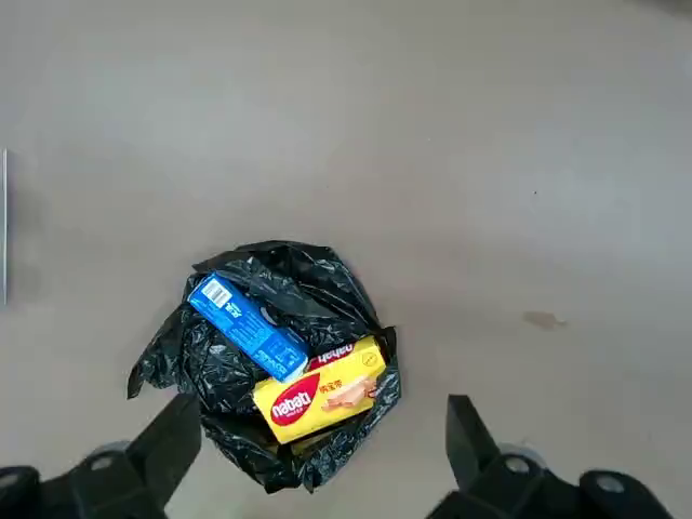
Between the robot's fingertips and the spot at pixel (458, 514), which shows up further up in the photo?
the robot's fingertips

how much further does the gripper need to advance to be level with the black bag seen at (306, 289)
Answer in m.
0.439

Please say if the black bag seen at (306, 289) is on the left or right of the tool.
left

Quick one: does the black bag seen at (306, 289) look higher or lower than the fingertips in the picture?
higher

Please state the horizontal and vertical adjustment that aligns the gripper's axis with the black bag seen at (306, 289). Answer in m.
left: 0.058 / down: 0.039

